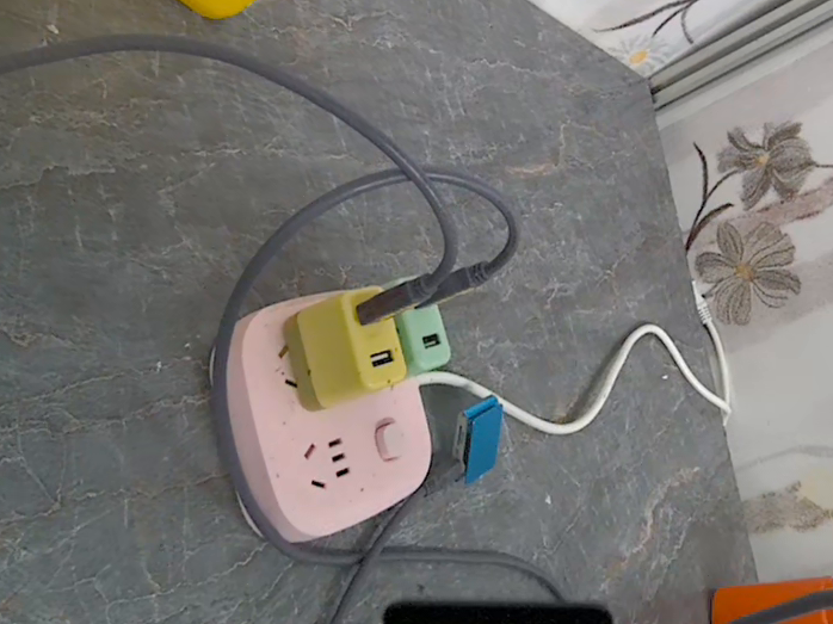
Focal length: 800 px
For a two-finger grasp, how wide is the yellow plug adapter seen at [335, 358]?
1.9 inches

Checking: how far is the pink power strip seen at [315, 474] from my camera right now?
13.5 inches

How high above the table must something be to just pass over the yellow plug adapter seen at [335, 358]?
3.0 inches

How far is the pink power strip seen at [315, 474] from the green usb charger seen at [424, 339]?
2.8 inches

